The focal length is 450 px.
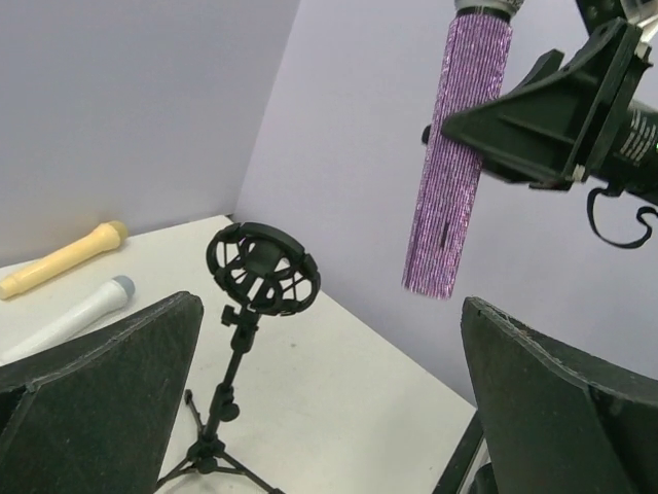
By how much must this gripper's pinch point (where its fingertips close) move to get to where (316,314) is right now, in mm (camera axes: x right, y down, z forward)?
(-25, 116, 740)

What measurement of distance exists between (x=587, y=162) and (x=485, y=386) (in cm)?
21.1

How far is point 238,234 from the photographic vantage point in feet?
1.110

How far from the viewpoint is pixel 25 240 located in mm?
720

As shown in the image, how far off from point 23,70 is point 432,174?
57.4 cm

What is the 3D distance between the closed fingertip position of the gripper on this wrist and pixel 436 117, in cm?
18.6

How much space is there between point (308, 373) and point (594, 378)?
0.702 m

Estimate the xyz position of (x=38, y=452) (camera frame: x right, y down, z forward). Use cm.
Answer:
(-4.8, 3.4, 7.4)

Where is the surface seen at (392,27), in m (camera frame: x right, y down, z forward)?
(0.115, -0.397, 0.803)

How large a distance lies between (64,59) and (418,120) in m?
0.562

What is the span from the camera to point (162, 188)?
2.920 ft

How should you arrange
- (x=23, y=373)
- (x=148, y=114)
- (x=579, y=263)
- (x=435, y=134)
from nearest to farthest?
1. (x=23, y=373)
2. (x=435, y=134)
3. (x=579, y=263)
4. (x=148, y=114)

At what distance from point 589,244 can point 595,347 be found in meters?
0.179

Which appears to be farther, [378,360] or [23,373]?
[378,360]

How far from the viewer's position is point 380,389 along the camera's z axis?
2.551ft

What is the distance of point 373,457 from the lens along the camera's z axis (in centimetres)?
65.5

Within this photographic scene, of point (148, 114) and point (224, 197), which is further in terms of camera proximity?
point (224, 197)

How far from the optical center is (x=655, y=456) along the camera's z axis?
0.054m

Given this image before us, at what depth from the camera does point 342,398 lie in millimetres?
729

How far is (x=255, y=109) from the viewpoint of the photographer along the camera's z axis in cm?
97.0

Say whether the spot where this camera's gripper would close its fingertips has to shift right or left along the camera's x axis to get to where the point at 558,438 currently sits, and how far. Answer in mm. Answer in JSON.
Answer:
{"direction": "right", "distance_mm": 42}

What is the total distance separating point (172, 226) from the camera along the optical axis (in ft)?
3.176

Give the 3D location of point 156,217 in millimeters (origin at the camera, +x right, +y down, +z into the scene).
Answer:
(-351, -60, 921)

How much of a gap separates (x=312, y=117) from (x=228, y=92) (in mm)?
174

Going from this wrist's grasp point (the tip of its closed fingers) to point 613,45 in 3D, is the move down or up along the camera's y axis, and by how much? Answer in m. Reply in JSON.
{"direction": "up", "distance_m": 0.137}

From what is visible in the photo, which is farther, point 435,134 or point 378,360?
point 378,360

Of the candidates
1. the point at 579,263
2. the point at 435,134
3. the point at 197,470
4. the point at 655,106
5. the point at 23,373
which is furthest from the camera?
the point at 579,263
